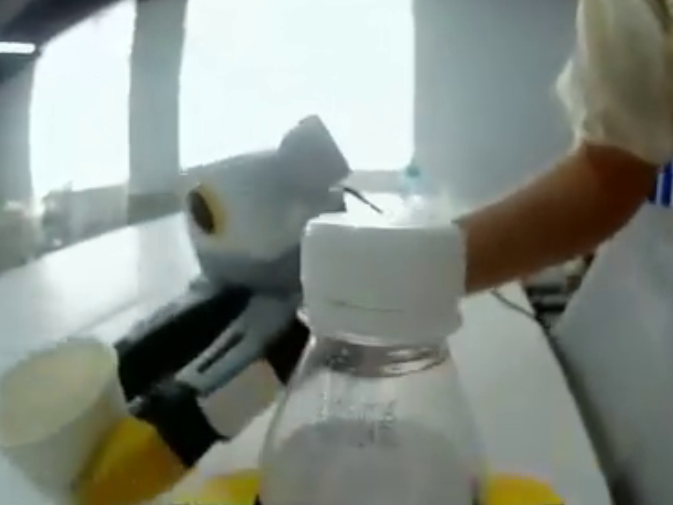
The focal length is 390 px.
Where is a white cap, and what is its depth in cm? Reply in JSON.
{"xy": [382, 278], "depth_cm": 7.0}
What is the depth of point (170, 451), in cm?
11.8
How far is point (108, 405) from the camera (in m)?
0.111
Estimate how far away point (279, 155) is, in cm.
16.0
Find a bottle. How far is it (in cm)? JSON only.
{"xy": [371, 463], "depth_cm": 7.3}
